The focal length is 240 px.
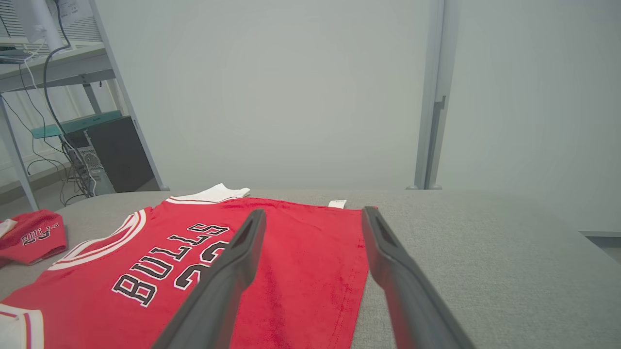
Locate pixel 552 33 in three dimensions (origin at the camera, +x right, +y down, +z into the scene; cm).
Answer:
(58.0, -38.2, 53.4)

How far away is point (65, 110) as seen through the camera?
2327mm

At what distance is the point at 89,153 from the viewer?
138.2 centimetres

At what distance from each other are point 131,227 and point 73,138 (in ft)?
4.639

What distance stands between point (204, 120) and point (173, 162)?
23.6cm

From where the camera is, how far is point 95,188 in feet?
4.923

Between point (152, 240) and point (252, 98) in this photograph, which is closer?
point (152, 240)

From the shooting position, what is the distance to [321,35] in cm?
63.6

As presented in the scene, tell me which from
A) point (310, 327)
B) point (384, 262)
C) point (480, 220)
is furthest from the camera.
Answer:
point (480, 220)

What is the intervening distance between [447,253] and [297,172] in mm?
597

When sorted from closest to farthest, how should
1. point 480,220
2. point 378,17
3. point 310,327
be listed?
point 310,327
point 480,220
point 378,17

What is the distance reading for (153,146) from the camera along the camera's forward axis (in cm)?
91.2

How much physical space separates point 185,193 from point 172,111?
428 mm

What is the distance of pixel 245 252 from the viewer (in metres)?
0.081

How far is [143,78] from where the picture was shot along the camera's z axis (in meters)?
0.791

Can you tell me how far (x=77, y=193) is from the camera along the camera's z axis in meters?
1.631

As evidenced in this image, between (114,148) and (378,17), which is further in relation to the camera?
(114,148)

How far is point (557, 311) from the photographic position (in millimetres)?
220

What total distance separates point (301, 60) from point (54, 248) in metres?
0.674

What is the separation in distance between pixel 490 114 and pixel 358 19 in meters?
0.436

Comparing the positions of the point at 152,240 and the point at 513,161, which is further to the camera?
the point at 513,161

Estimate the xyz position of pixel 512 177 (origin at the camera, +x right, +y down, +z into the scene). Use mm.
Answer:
(606, -48, 701)

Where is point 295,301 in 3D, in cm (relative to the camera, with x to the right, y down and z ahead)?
(-1.4, 10.8, 23.8)
